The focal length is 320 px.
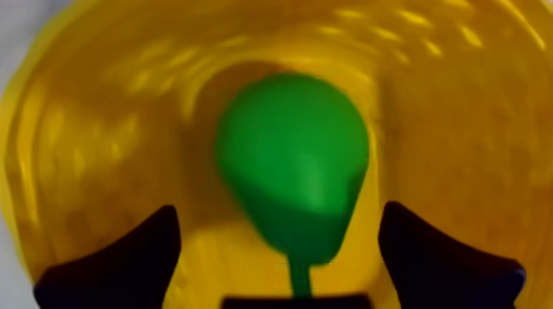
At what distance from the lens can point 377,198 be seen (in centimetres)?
17.8

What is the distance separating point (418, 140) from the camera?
0.517 ft

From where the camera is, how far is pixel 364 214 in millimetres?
180

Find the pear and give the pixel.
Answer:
(291, 164)
